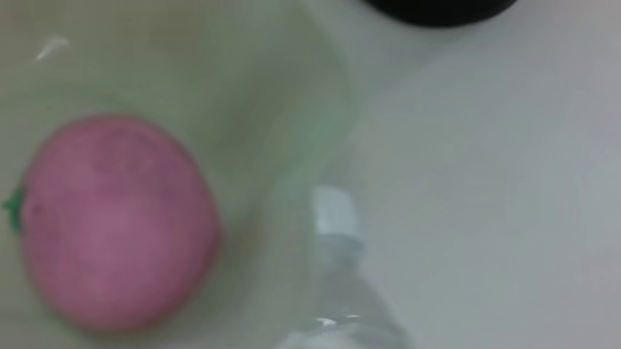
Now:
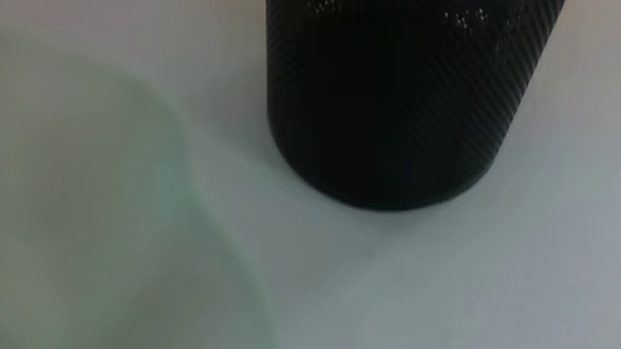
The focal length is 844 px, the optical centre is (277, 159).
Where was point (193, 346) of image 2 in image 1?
[293, 109]
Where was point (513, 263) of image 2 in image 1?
[539, 65]
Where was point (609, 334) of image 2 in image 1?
[614, 115]
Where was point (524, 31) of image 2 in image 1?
out of view
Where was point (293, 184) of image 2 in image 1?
[362, 10]
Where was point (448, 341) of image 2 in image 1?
[485, 122]
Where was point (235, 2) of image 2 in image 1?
out of view
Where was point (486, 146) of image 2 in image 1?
out of view
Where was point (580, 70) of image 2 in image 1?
out of view
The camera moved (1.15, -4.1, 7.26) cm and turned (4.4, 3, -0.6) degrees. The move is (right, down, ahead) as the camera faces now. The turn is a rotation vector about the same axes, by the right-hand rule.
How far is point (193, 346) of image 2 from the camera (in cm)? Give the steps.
Same point in image 1: (293, 109)
Lens distortion: small
Without the rotation = (293, 109) rotated by (-4.4, -3, 0.6) degrees = (249, 174)
Parallax in y = 174 − 346 = -172 px
Pixels from centre = 174 − 159 = 15 px
Depth = (focal length × move down − pixels from centre × move ahead) ÷ parallax = (844 × (-4.1) − 15 × 7.26) ÷ (-172) = (-3460.4 − 108.9) ÷ (-172) = -3569.3 ÷ (-172) = 20.8 cm
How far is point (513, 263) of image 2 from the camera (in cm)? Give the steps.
Same point in image 1: (539, 65)
Lens distortion: small
Without the rotation = (539, 65) rotated by (-4.4, -3, 0.6) degrees = (491, 134)
Parallax in y = 134 − 263 = -129 px
Pixels from centre = 134 − 159 = -25 px
Depth = (focal length × move down − pixels from centre × move ahead) ÷ parallax = (844 × (-4.1) − (-25) × 7.26) ÷ (-129) = (-3460.4 − (-181.5)) ÷ (-129) = -3278.9 ÷ (-129) = 25.4 cm
